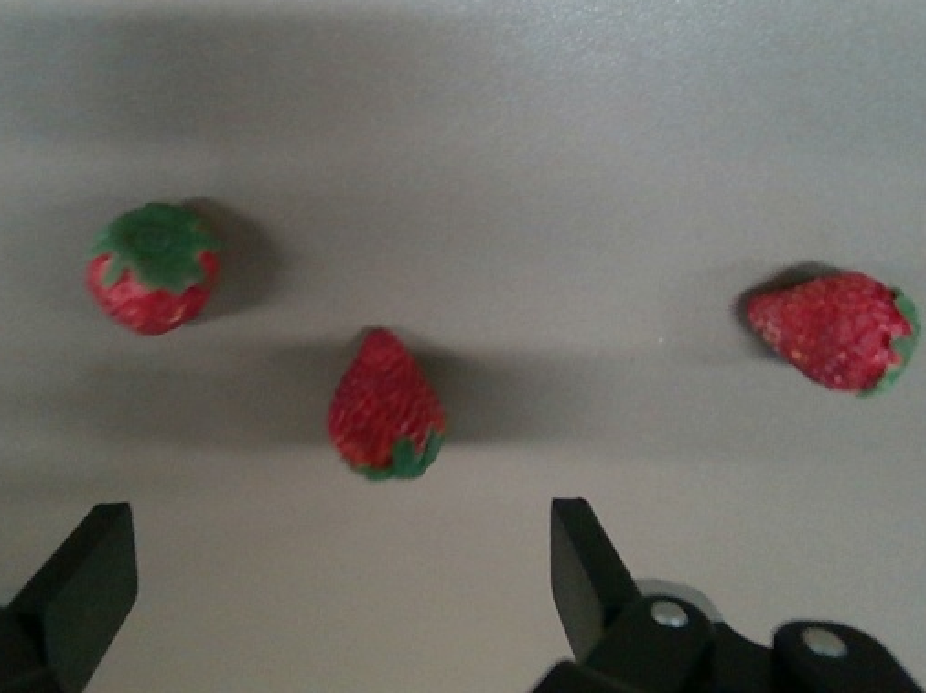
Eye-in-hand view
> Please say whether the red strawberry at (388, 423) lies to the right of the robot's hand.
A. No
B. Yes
B.
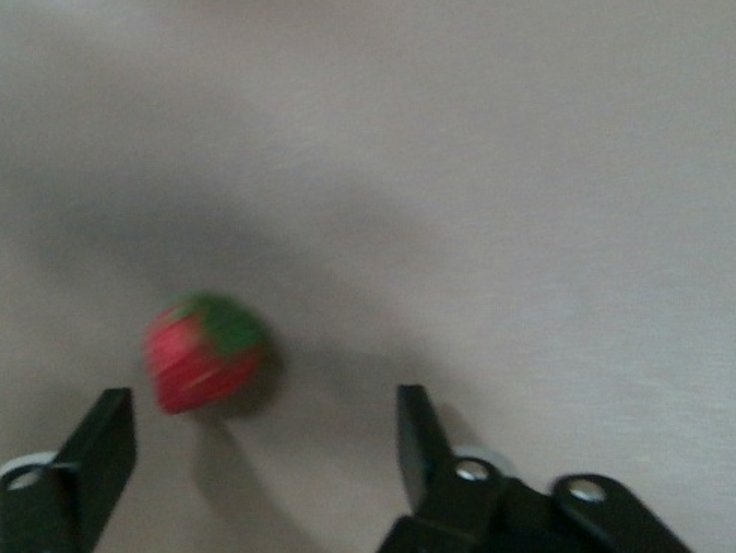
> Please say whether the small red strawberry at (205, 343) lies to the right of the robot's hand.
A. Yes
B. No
B.
